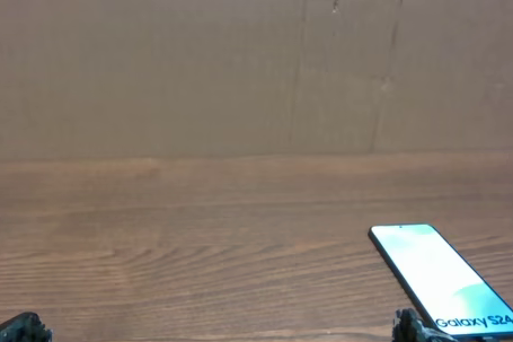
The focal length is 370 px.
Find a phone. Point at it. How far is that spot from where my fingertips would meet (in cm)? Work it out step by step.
Where the fingertips would meet: pixel (220, 333), depth ≈ 9.5 cm
Phone: pixel (462, 306), depth ≈ 31.6 cm
Forward = object depth - fingertip depth = 31.6 - 9.5 = 22.1 cm
Right of the fingertips ≈ 20.9 cm
Down from the fingertips ≈ 5.6 cm
Distance = sqrt(forward^2 + right^2 + down^2) = sqrt(22.1^2 + 20.9^2 + 5.6^2) = 30.9 cm
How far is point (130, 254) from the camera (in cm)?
39.4
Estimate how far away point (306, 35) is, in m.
0.544
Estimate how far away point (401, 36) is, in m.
0.554
